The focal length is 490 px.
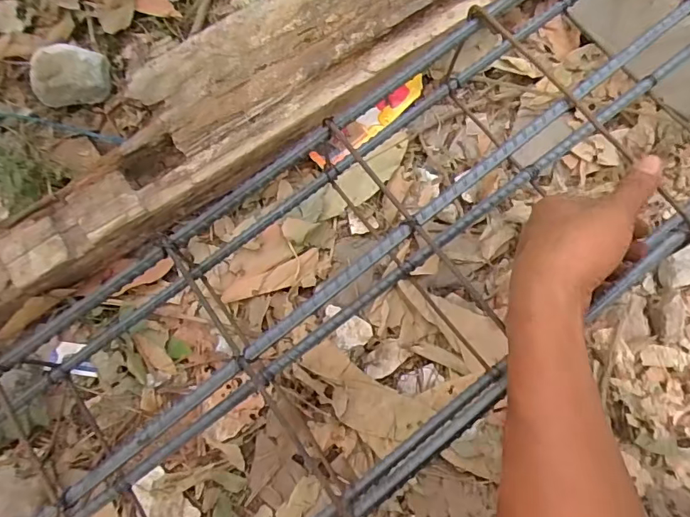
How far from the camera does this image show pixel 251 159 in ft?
1.678

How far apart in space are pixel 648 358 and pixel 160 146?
0.549 metres

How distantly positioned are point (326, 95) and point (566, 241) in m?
0.315

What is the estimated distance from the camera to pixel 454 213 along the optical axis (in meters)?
0.536

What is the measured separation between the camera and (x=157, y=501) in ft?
1.554

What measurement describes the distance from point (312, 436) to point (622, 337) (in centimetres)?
32.8

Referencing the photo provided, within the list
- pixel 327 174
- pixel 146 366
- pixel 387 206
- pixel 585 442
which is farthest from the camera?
pixel 387 206

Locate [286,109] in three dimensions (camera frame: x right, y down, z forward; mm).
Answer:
(-62, -157, 516)

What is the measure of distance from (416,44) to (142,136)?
0.999 ft

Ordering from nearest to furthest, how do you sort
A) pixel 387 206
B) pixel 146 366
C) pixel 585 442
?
pixel 585 442 → pixel 146 366 → pixel 387 206

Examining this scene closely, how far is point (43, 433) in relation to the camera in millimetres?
493

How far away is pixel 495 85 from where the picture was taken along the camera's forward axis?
1.924ft

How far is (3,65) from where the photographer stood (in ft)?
1.936

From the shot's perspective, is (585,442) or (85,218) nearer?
(585,442)

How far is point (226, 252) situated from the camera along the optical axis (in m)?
0.432

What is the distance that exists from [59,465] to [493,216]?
51.0 centimetres

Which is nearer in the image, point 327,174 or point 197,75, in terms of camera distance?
point 327,174

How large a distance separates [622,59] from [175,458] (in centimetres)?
52.6

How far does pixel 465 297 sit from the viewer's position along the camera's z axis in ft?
1.757

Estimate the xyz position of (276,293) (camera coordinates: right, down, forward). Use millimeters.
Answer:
(-73, 37, 524)

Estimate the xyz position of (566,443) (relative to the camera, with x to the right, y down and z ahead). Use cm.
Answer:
(10.8, 9.0, 23.8)

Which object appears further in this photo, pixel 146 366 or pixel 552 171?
pixel 552 171

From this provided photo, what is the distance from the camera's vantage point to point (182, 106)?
0.510 meters
